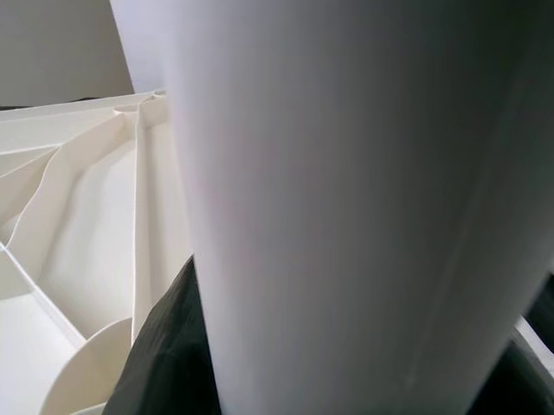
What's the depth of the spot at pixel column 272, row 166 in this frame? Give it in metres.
0.048
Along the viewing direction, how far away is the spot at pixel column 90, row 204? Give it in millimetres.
313
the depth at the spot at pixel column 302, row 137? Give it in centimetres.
4.6
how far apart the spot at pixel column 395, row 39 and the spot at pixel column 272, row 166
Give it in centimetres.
2.2
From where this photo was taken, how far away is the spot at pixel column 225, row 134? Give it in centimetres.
4.7
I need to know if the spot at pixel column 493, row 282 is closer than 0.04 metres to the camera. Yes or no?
no
